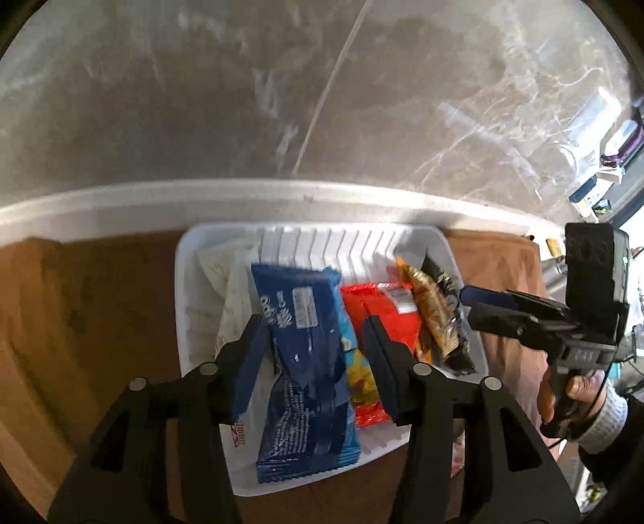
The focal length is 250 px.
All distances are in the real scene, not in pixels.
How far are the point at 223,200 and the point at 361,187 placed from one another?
12.2 centimetres

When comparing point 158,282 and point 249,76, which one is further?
point 158,282

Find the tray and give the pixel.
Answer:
(183, 282)

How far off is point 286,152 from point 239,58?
8.3 cm

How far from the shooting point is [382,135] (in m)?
0.167

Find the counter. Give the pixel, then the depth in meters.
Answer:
(120,213), 0.161 meters

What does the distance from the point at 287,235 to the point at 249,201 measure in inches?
1.70

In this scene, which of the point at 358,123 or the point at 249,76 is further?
the point at 358,123

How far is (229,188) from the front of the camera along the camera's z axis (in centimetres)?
18.1

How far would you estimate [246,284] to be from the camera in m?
0.166

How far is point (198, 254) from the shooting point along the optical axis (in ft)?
0.581

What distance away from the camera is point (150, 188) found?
157 mm

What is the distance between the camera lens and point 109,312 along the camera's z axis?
0.492 ft

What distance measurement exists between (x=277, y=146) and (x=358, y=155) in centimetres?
6.5

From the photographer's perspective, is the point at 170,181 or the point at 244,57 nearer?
the point at 244,57

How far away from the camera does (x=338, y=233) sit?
8.78 inches

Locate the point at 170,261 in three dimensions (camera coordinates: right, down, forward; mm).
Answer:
(-128, -1, 189)

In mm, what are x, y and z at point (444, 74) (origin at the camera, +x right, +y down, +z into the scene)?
(84, -126, 113)

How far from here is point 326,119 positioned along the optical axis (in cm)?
14.7
